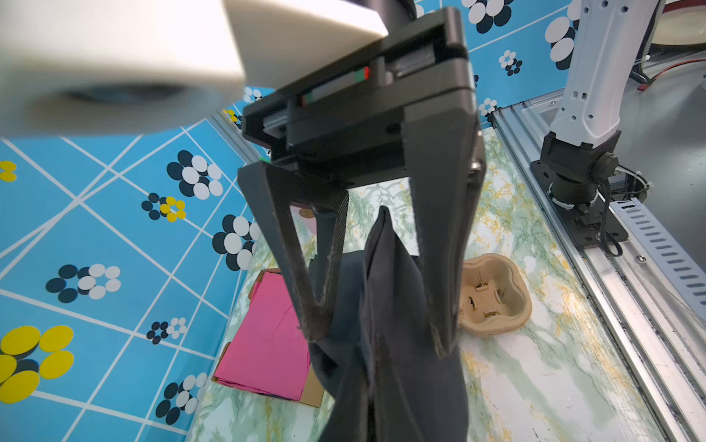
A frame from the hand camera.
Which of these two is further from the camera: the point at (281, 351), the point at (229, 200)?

The more distant is the point at (229, 200).

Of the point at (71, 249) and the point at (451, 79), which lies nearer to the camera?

That would be the point at (451, 79).

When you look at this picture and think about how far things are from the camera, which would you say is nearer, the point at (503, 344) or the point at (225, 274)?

Should be the point at (503, 344).

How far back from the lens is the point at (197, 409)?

Its depth is about 19.1 in.

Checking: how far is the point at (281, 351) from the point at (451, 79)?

They're about 19.0 in apart.

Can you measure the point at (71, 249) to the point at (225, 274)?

Around 11.7 in.

